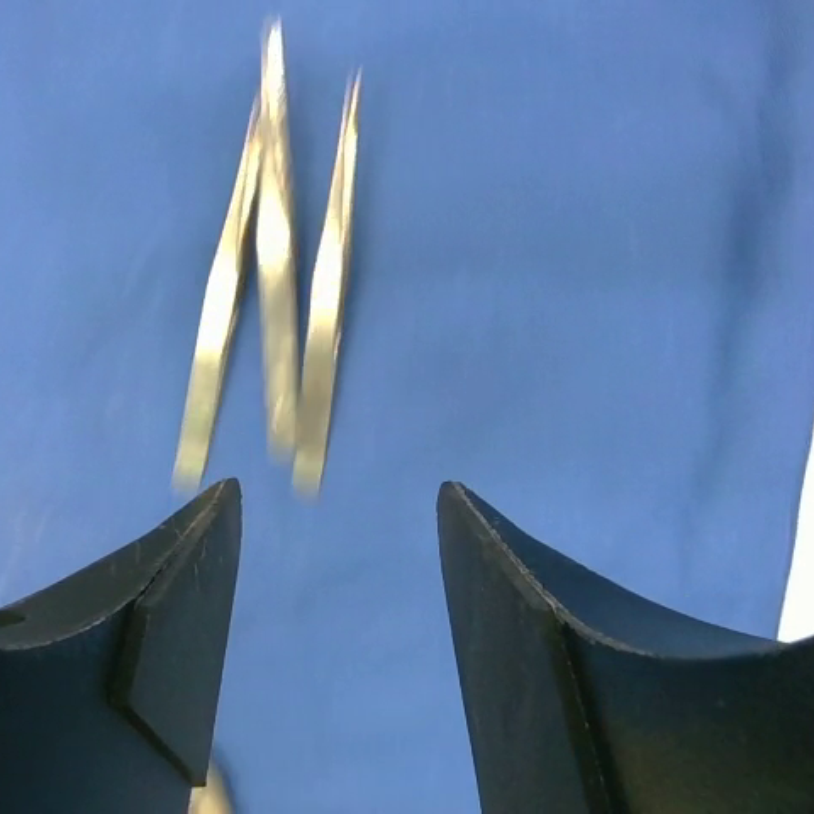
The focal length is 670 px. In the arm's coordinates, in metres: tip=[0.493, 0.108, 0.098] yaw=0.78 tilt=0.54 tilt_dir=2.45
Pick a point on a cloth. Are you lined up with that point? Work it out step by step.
Cloth: pixel (607, 190)
Spot straight below the gripper: (355, 392)
Offset right in the image ≈ 0.075 m
Offset up in the image ≈ 0.064 m
Image right, in the arm's axes = (cos(yaw), sin(yaw)) = (cos(0.78), sin(0.78)) = (0.711, 0.703)
Image up, in the arm's axes = (-sin(yaw), cos(yaw)) = (-0.703, 0.711)
Move = offset right × image right + offset up × image up = 0.075 × (0.711, 0.703) + 0.064 × (-0.703, 0.711) = (0.008, 0.098) m
Goal = tip + move = (0.493, 0.108) + (0.008, 0.098) = (0.501, 0.206) m
Distance to move = √(0.008² + 0.098²) = 0.098 m
Lined up (within 0.02 m)? 0.098 ≥ 0.02, so no
